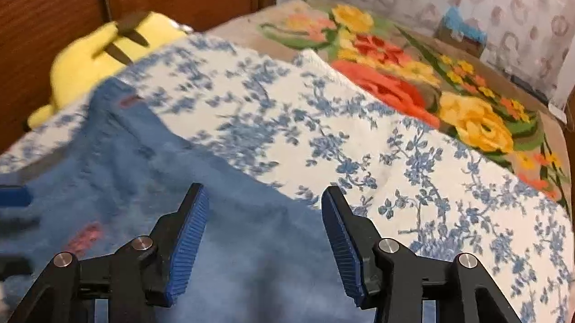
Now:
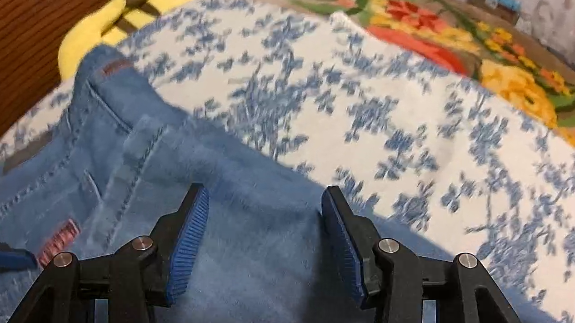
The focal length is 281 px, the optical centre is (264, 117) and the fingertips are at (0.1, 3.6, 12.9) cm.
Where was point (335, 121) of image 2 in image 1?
[299, 150]
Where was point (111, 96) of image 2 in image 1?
[130, 125]
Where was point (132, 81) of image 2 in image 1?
[145, 114]
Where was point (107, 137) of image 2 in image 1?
[127, 157]
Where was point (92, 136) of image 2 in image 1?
[114, 155]
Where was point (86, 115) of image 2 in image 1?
[106, 138]
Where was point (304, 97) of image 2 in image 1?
[276, 132]
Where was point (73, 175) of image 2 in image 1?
[96, 186]
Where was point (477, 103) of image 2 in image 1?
[416, 137]
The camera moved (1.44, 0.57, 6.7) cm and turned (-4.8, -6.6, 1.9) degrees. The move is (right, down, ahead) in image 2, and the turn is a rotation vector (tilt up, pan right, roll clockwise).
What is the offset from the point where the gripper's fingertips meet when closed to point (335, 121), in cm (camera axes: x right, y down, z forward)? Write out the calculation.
Same point in image 1: (299, 150)
Lens distortion: small
Corrected for the turn = (299, 150) rotated by (4.8, 6.6, -1.9) degrees = (333, 125)
Shift in y = 125 - 121 = 4 px, too small to triangulate
Depth ≈ 20.4 cm
Right of the camera = (x - centre x) × depth / focal length = (335 - 264) × 20.4 / 281 = 5.2 cm
Down from the camera = (y - centre y) × depth / focal length = (121 - 117) × 20.4 / 281 = 0.3 cm
Offset = (right, down, depth) - fingertips = (5.2, 0.3, 20.4) - (0.1, 3.6, 12.9) = (5.1, -3.3, 7.5) cm
Between the fingers? no
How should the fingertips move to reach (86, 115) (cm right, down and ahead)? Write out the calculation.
Same point in image 1: (106, 138)
Lens distortion: too large to triangulate
Depth ≈ 17.7 cm
Right of the camera ≈ -13.1 cm
Down from the camera ≈ -0.2 cm
Offset = (right, down, depth) - fingertips = (-13.1, -0.2, 17.7) - (0.1, 3.6, 12.9) = (-13.2, -3.8, 4.8) cm
Between the fingers? no
